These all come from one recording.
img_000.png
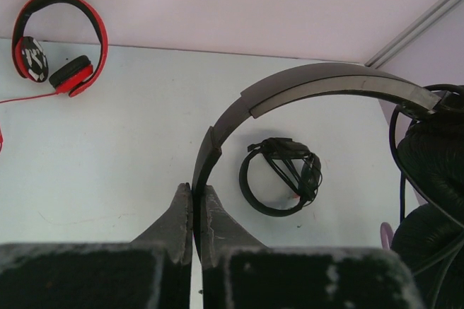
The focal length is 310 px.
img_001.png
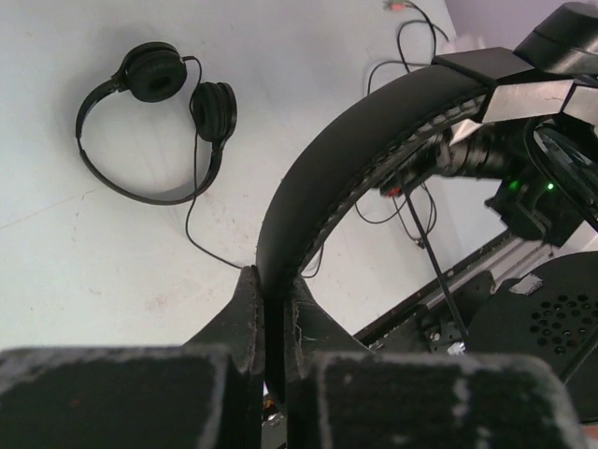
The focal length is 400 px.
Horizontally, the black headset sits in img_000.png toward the right.
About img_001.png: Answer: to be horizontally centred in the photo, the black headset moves right.
